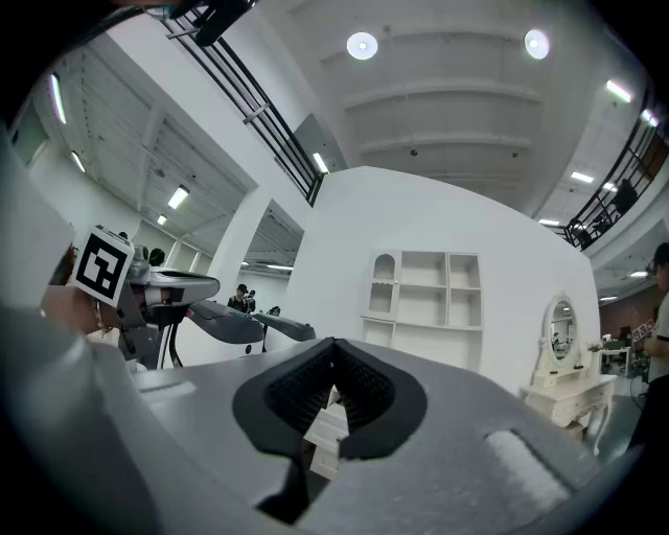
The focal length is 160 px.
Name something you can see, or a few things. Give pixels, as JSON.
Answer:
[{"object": "drawers", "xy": [325, 433]}]

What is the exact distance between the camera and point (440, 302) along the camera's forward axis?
3.977 ft

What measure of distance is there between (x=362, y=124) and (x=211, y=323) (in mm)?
4981

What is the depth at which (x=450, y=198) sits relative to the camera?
156.4 centimetres

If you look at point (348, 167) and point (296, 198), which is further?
point (348, 167)

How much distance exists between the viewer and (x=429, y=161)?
357.3 cm

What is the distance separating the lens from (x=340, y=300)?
5.429 feet

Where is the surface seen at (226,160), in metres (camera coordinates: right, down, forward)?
(-1.118, -1.066, 1.270)

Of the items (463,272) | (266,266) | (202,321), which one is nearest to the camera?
(202,321)

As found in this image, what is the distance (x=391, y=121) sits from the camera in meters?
3.04

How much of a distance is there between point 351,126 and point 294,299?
14.980ft

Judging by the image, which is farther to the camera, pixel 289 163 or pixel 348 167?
pixel 348 167

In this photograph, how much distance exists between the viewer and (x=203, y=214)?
2881mm

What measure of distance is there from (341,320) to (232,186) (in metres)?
2.36

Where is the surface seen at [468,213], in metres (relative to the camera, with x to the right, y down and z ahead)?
(1.493, -0.553, 1.401)

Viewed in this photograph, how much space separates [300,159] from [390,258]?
2298 mm

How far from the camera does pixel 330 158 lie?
3.75m

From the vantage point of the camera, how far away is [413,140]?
3.27 metres
